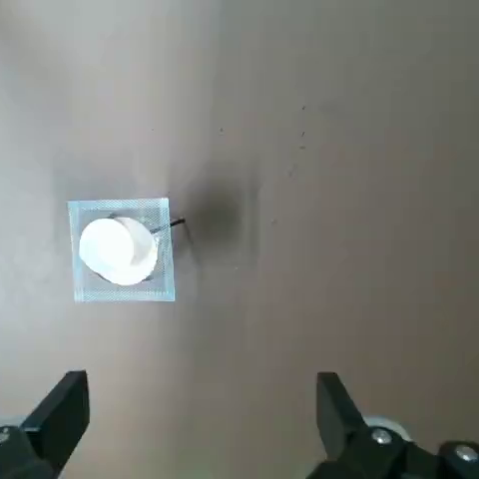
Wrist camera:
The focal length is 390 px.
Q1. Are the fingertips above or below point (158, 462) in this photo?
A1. The fingertips appear above point (158, 462) in the photo.

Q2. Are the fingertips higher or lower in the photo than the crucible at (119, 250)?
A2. The fingertips are lower in the photo.

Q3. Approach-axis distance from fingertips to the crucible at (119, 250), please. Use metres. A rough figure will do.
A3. Roughly 0.30 m ahead of the tips.

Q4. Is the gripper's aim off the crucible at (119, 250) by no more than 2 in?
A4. No

